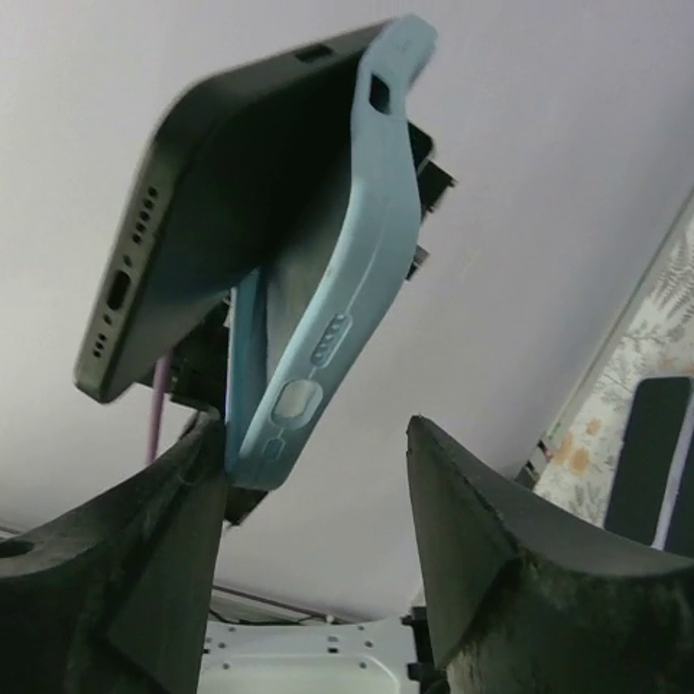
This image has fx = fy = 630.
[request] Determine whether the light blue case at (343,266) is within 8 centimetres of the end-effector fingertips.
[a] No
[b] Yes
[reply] b
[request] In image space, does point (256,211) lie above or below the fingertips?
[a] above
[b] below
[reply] a
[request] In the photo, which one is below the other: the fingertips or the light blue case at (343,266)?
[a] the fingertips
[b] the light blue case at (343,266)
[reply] a
